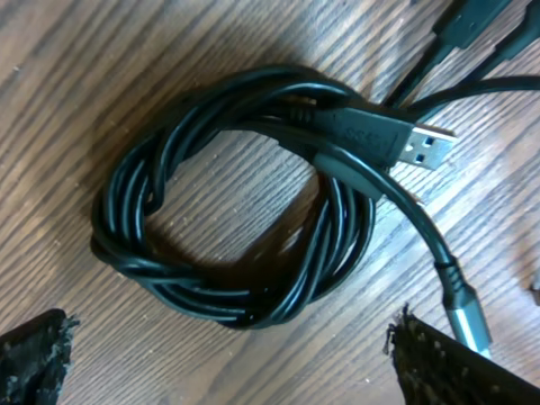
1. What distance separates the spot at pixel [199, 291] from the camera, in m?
0.156 metres
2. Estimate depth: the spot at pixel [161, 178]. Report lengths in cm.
12.1 centimetres
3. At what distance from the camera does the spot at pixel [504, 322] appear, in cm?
20.9 centimetres
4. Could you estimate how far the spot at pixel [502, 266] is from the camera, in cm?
18.9 centimetres
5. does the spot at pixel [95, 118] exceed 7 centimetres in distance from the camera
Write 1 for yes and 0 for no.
1
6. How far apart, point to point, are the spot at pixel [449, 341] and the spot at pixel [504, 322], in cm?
16.1 centimetres
